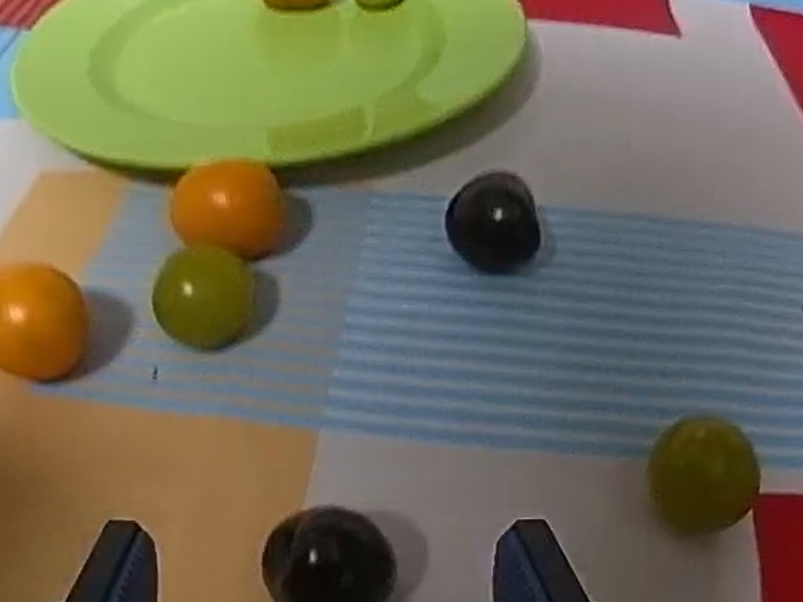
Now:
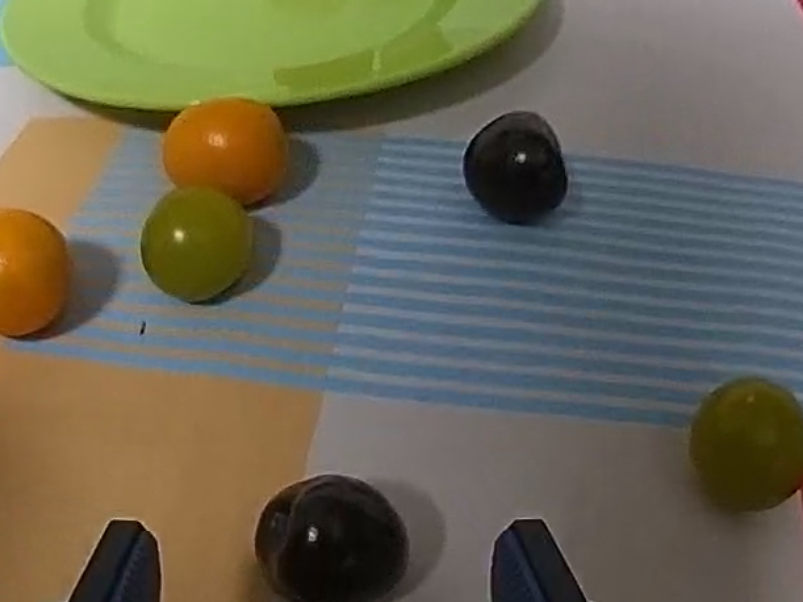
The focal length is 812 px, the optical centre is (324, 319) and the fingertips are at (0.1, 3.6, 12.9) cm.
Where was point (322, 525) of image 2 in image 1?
[322, 548]
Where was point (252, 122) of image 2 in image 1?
[252, 182]
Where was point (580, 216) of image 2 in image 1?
[553, 265]
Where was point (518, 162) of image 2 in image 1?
[495, 219]
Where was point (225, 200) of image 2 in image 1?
[228, 256]
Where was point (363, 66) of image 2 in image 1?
[354, 125]
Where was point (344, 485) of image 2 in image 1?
[340, 514]
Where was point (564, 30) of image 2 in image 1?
[542, 84]
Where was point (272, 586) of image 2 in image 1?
out of view
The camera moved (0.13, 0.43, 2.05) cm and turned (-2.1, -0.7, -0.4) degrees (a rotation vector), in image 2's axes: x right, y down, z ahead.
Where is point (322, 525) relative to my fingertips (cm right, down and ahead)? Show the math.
In image 1: (322, 548)
Lens distortion: small
With the camera's turn undone = (322, 548) rotated by (2.1, 0.7, 0.4) degrees = (330, 516)
Parallax in y = 516 - 525 = -9 px, too small to triangulate
Estimated depth ~ 13.4 cm
Right of the camera = (x - centre x) * depth / focal length = (322 - 324) * 13.4 / 812 = 0.0 cm
Down from the camera = (y - centre y) * depth / focal length = (525 - 319) * 13.4 / 812 = 3.4 cm
From the fingertips = (right, down, depth) - fingertips = (0.0, 3.4, 13.4) - (0.1, 3.6, 12.9) = (-0.1, -0.2, 0.5) cm
Would closing now pinch that exact spot? maybe
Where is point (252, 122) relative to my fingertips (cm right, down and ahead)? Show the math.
In image 1: (252, 182)
Lens distortion: too large to triangulate
Estimated depth ~ 21.1 cm
Right of the camera = (x - centre x) * depth / focal length = (252 - 324) * 21.1 / 812 = -1.9 cm
Down from the camera = (y - centre y) * depth / focal length = (122 - 319) * 21.1 / 812 = -5.1 cm
From the fingertips = (right, down, depth) - fingertips = (-1.9, -5.1, 21.1) - (0.1, 3.6, 12.9) = (-2.0, -8.7, 8.2) cm
Would closing now pinch that exact spot? no
